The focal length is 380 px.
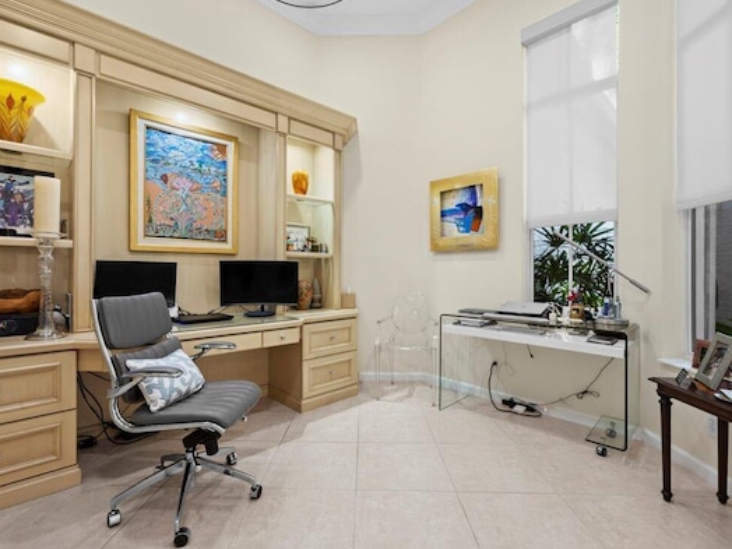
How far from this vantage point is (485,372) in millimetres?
3636

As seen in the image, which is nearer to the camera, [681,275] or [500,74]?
[681,275]

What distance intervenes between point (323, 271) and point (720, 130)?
311cm

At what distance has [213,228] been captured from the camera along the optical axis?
10.5ft

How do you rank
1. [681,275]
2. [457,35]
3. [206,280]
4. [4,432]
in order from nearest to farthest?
[4,432]
[681,275]
[206,280]
[457,35]

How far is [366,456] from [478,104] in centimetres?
321

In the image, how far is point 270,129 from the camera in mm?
3352

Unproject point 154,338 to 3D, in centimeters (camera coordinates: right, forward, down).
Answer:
(-123, 216, 37)

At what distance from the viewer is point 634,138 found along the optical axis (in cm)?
271

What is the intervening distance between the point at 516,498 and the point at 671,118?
2553 mm

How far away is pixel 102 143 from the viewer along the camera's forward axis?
263 cm

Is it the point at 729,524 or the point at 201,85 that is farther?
the point at 201,85

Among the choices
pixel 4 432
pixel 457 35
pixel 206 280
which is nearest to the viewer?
pixel 4 432

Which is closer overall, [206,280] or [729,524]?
[729,524]

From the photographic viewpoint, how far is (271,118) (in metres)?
3.35

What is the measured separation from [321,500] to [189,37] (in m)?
3.53

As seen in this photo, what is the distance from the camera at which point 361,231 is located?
4.08 meters

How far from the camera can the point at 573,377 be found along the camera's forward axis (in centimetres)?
309

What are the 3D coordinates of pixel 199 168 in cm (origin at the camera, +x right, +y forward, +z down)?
(-139, 311, -89)

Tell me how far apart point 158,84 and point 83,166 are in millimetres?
834

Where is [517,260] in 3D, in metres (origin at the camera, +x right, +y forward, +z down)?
(1.33, 3.39, -0.13)

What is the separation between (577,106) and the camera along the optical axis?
3072mm

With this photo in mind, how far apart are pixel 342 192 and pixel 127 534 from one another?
3.24 m
